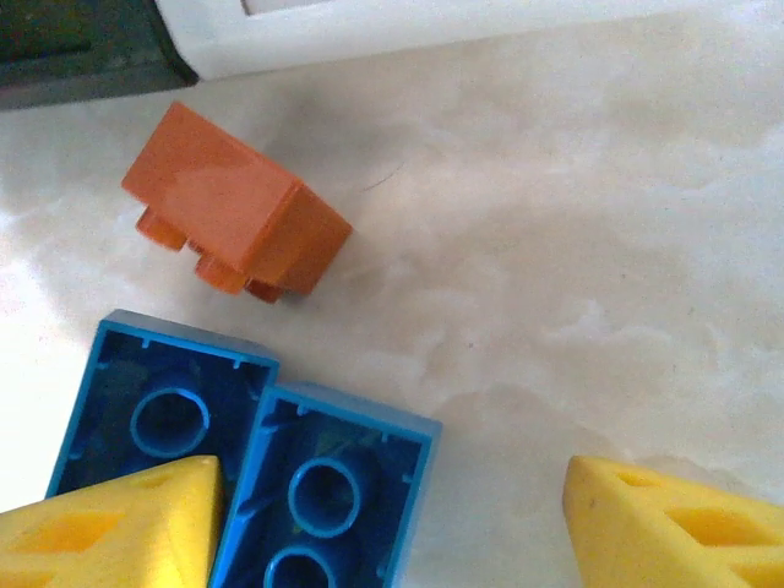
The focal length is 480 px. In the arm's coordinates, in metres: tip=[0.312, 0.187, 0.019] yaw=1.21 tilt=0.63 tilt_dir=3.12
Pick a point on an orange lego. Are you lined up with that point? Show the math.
Orange lego: pixel (265, 235)
Spot straight below the gripper: (395, 481)
Gap right in the picture ~ -0.017 m
Gap up in the picture ~ 0.044 m
Picture right, in the arm's axes = (cos(yaw), sin(yaw)) = (cos(1.21), sin(1.21)) = (0.353, 0.936)
Picture up, in the arm's axes = (-sin(yaw), cos(yaw)) = (-0.936, 0.353)
Move = gap right * picture right + gap up * picture up = -0.017 * (0.353, 0.936) + 0.044 * (-0.936, 0.353) = (-0.047, 0.000) m
Goal = tip + move = (0.312, 0.187) + (-0.047, 0.000) = (0.265, 0.187) m
Length of the move = sqrt((-0.047)**2 + 0.000**2) = 0.047 m
Lined up (within 0.02 m)? 0.047 >= 0.02, so no
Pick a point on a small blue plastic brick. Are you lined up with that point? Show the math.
Small blue plastic brick: pixel (314, 501)
Spot straight below the gripper: (395, 481)
Gap right in the picture ~ -0.013 m
Gap up in the picture ~ -0.002 m
Picture right, in the arm's axes = (cos(yaw), sin(yaw)) = (cos(1.21), sin(1.21)) = (0.353, 0.936)
Picture up, in the arm's axes = (-sin(yaw), cos(yaw)) = (-0.936, 0.353)
Move = gap right * picture right + gap up * picture up = -0.013 * (0.353, 0.936) + (-0.002) * (-0.936, 0.353) = (-0.003, -0.013) m
Goal = tip + move = (0.312, 0.187) + (-0.003, -0.013) = (0.309, 0.174) m
Length of the move = sqrt((-0.003)**2 + (-0.013)**2) = 0.013 m
Lined up (within 0.02 m)? 0.013 < 0.02, so yes
